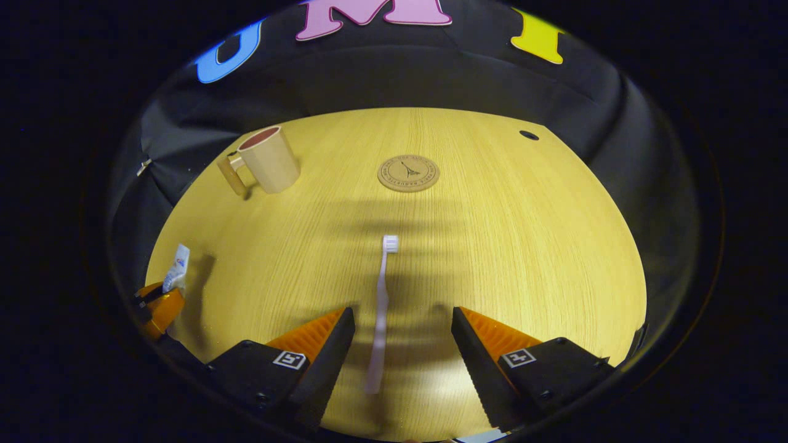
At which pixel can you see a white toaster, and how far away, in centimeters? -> No white toaster in view, so I can't say.
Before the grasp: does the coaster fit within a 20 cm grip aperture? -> yes
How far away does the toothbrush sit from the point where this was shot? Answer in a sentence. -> I'd estimate 17.5 cm.
